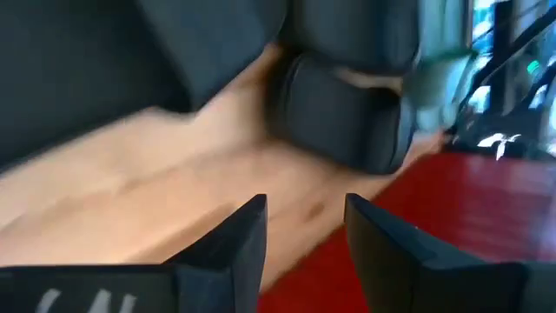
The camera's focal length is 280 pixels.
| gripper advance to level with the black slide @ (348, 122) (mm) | 201 |
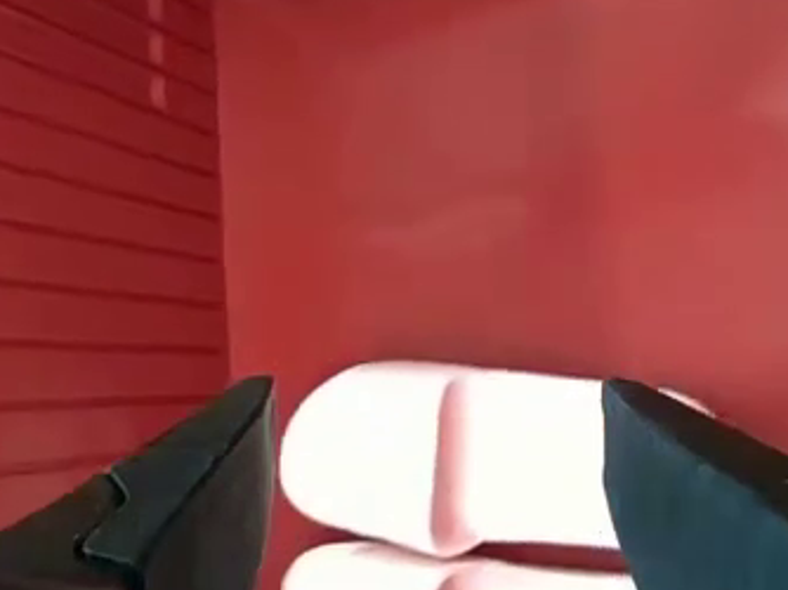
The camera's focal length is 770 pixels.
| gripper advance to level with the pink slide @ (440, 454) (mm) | 241 |
